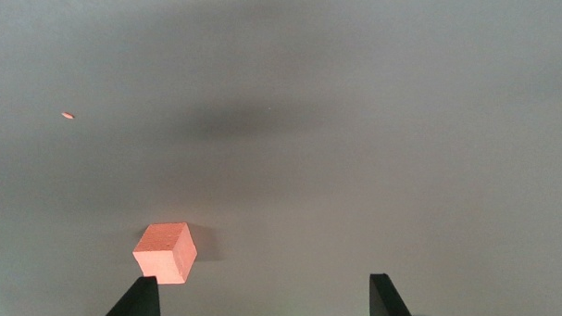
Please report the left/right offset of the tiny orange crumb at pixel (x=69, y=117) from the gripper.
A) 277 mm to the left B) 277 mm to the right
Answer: A)
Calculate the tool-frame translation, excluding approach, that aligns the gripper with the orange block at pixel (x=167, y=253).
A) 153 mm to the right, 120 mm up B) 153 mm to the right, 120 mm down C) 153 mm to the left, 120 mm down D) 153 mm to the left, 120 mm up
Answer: C)
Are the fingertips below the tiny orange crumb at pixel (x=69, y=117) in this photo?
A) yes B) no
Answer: A)
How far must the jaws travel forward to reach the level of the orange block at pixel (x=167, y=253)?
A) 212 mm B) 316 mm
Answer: B)
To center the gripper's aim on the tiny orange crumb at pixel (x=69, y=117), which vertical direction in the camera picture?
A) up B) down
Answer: A)
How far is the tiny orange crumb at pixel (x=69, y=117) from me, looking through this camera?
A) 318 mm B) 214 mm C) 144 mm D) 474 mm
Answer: D)
